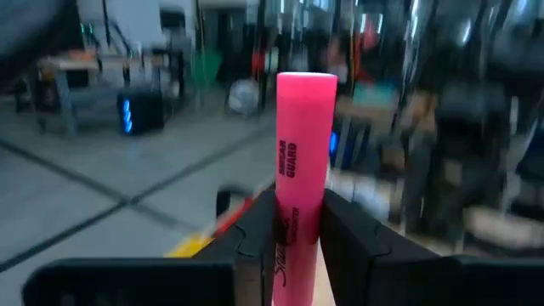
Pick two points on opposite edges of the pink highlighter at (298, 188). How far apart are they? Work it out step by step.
Real size: about 1.6 cm
Edges: (275, 188), (323, 189)
Size in pixels = sqrt((323 - 275)^2 + (189 - 188)^2) = 48 px
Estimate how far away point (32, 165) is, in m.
2.41
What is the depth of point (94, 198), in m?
2.04
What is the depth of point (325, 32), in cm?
396.0
